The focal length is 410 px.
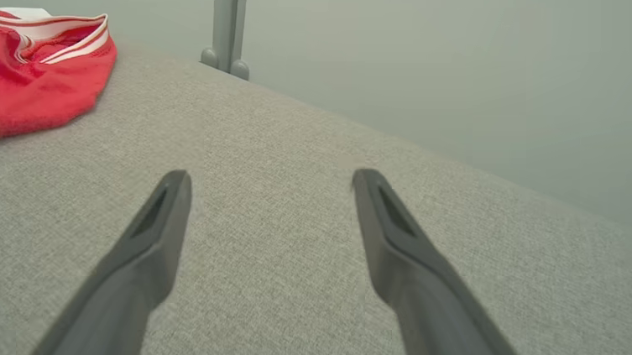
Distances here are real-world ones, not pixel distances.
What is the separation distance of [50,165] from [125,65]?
17.6 centimetres

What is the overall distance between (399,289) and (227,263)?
144 mm

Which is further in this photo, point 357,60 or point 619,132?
point 357,60

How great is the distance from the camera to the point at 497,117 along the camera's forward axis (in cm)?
59.2

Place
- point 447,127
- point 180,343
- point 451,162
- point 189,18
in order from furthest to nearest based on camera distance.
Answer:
1. point 189,18
2. point 447,127
3. point 451,162
4. point 180,343

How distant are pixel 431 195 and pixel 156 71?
274 millimetres

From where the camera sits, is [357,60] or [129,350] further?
[357,60]

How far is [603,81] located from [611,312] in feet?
1.234

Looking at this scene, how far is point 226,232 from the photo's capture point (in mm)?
229

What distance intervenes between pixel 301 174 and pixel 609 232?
0.697ft

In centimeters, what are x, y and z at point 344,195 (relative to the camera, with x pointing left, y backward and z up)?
(-1.8, -27.8, -1.1)

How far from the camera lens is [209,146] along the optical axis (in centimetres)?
29.2

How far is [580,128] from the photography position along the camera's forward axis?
55.6 cm

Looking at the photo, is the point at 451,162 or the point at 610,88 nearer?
the point at 451,162

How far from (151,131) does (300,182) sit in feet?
0.384

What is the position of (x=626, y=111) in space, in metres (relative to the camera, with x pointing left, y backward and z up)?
(-0.362, -0.527, 0.079)

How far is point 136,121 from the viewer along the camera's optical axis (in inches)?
11.83

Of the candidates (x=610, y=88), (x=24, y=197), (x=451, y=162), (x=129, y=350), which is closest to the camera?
(x=129, y=350)

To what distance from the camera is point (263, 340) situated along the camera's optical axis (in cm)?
18.5

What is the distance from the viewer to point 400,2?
0.570 m

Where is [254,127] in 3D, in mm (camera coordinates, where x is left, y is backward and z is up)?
(49, -330, 40)

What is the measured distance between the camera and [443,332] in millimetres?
70

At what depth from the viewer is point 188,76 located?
0.388m
